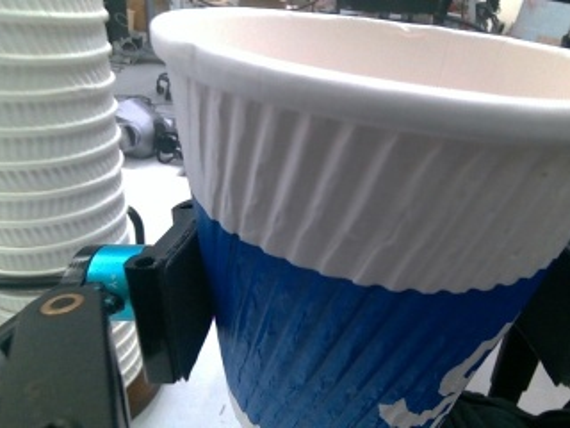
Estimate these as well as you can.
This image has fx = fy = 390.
Could you work out the distance between the single cup @ [387, 266] and the spot at pixel [170, 275]? Not visible? Then just say 'can't see it'.
~0.041 m
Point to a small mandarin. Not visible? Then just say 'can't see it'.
can't see it
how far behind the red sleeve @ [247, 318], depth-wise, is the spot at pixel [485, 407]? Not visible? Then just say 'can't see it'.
can't see it
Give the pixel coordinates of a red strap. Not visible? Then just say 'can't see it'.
can't see it
